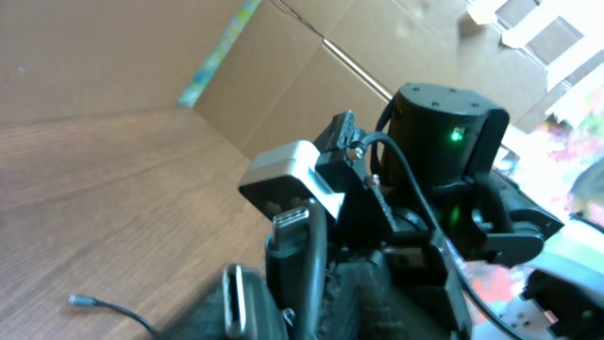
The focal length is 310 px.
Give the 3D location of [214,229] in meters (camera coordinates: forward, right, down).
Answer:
(0.651, -0.187, 0.127)

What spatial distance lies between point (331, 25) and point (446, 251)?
0.832 metres

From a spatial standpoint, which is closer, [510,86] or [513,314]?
[513,314]

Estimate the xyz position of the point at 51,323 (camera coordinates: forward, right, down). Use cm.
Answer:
(35.4, -29.3, 17.8)

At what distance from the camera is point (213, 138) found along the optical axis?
3.139 ft

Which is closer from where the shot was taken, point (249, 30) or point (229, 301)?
point (229, 301)

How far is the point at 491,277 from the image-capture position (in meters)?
0.961

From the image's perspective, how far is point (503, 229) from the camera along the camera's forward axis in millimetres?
210

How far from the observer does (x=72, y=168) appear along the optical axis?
20.81 inches

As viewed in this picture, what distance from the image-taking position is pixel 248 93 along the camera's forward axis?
37.75 inches

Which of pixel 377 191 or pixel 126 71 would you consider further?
pixel 126 71

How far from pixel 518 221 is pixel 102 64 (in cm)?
70.0

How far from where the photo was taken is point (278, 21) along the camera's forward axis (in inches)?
34.74

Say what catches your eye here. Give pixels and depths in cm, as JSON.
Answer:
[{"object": "wall", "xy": [282, 65], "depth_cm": 91.2}]

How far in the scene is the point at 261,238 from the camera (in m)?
0.735

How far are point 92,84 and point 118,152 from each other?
0.141 metres

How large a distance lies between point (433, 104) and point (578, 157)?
904 mm

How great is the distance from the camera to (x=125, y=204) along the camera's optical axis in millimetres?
546
